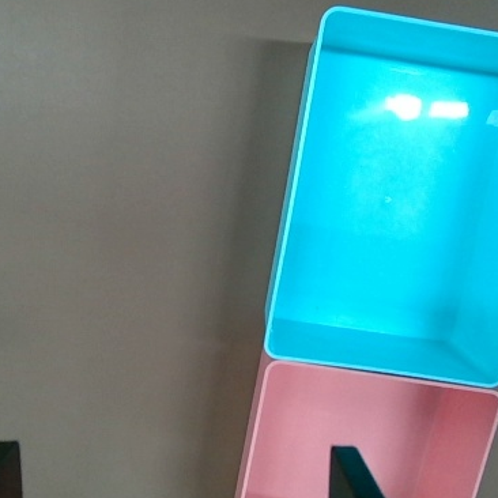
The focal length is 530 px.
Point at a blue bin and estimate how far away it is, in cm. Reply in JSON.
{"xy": [436, 129], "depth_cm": 56.3}
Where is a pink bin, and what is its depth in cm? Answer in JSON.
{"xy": [421, 433], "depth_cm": 63.1}
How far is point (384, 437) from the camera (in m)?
0.632
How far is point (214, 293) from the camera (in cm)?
59.7
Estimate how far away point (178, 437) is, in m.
0.634
